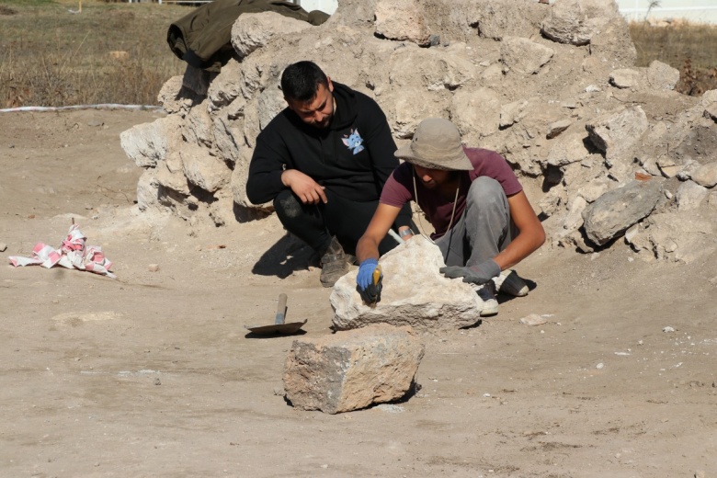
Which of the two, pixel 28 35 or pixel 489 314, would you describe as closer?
pixel 489 314

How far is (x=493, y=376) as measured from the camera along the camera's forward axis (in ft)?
25.7

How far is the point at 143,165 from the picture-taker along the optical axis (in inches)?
664

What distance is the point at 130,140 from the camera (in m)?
16.8

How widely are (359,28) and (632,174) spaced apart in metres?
4.01

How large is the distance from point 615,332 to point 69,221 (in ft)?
28.0

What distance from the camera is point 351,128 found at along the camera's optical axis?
11.6 m

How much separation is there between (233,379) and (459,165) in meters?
1.72

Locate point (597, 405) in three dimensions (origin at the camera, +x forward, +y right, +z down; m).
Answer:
(6.83, 0.88, 0.62)

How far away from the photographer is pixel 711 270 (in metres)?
9.45

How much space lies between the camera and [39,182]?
19297 mm

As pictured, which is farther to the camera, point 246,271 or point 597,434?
point 246,271

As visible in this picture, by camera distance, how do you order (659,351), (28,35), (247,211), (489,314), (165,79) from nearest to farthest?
(659,351)
(489,314)
(247,211)
(165,79)
(28,35)

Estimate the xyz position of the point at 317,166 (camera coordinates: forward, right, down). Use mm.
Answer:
(11812, -262, -461)

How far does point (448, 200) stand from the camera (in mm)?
9805

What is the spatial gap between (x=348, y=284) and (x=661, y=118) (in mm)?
3326

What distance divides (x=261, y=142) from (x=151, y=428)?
5452 millimetres

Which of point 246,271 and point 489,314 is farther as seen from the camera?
point 246,271

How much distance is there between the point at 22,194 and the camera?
60.3ft

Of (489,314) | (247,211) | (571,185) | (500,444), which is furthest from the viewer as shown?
(247,211)

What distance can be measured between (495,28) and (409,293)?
4965 mm

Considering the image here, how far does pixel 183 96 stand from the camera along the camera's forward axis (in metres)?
16.3

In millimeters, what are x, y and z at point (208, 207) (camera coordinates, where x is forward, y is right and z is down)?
(15516, -1262, -266)
